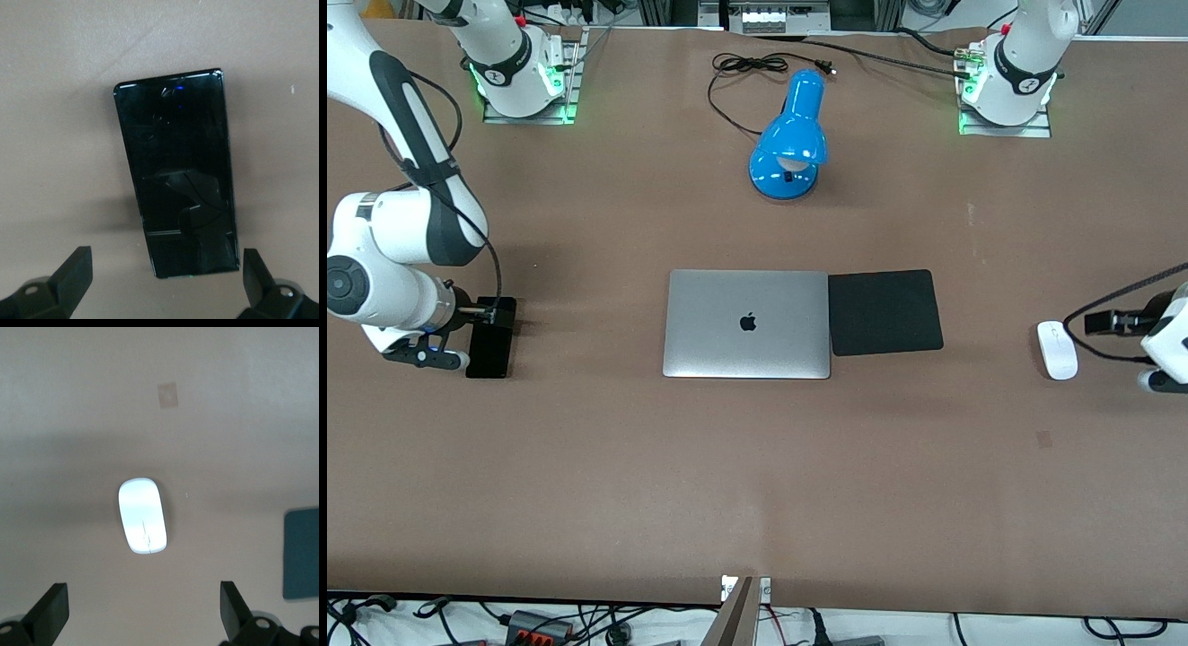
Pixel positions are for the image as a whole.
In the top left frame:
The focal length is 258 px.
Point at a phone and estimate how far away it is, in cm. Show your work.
Pixel: (175, 170)
Edges: (132, 180), (231, 169)
Size in pixels = √((231 − 132)² + (180 − 169)²) = 100 px
Physical size ≈ 7.0 cm
Distance from the camera = focal length × physical size ÷ size in pixels = 258 × 7.0 ÷ 100 = 18.1 cm
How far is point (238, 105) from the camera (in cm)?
17.8
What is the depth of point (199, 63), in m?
0.168
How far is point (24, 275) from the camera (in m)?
0.221
